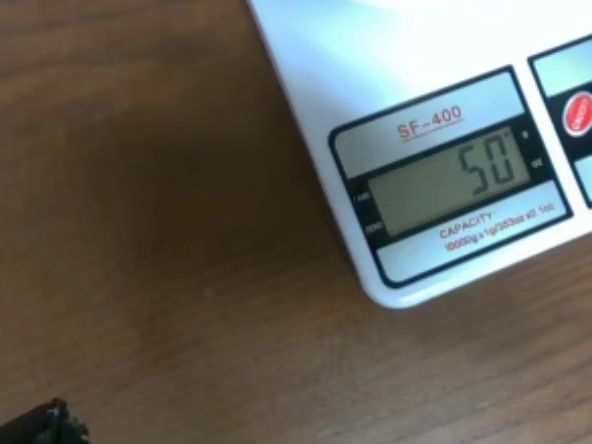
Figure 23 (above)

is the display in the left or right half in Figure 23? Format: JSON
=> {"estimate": "right"}
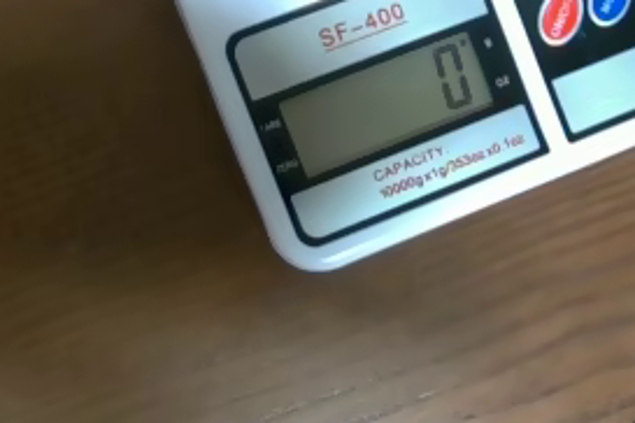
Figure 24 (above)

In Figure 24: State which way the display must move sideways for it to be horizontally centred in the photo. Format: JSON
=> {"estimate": "left"}
